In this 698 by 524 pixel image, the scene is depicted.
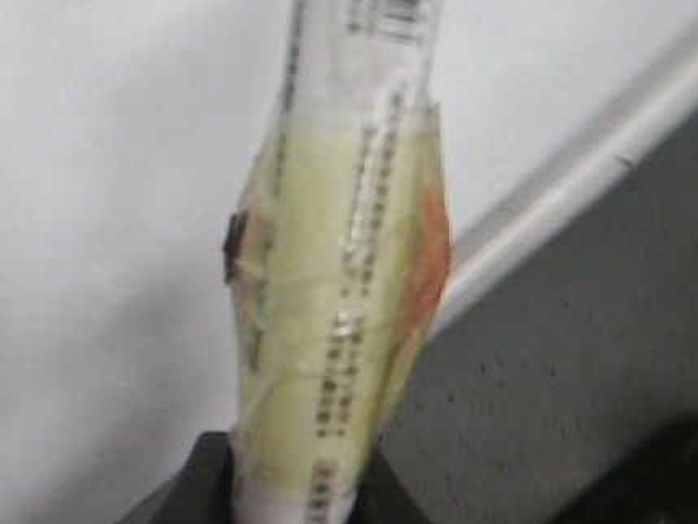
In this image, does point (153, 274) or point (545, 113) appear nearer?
point (153, 274)

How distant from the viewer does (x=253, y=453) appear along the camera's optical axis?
0.307 ft

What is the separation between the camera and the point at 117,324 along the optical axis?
0.182 m

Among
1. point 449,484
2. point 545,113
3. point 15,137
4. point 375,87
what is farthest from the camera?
point 449,484

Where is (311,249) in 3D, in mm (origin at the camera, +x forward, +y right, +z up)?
(86, -4, 1)

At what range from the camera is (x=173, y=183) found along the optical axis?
174 millimetres

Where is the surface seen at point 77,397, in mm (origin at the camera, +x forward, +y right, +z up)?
(185, -64, -32)

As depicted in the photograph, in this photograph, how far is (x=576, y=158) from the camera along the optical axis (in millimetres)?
224

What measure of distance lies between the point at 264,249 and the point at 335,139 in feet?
0.050

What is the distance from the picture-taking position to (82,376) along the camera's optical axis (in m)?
0.183

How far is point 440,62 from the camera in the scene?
0.635 ft

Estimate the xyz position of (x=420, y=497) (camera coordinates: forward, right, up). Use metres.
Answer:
(1.013, 0.088, -0.293)

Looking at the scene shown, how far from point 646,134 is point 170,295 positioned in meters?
0.137

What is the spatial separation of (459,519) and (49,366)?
35.38 inches

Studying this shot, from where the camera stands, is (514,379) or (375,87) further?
(514,379)

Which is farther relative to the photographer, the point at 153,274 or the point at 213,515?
the point at 153,274

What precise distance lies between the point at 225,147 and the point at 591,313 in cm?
94.5

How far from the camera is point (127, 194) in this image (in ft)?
0.558

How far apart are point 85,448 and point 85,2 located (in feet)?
0.343

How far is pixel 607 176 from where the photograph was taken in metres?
0.227

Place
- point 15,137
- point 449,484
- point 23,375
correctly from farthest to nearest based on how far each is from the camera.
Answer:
1. point 449,484
2. point 23,375
3. point 15,137

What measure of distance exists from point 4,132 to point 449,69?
103 millimetres

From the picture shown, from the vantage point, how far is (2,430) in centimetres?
18.0
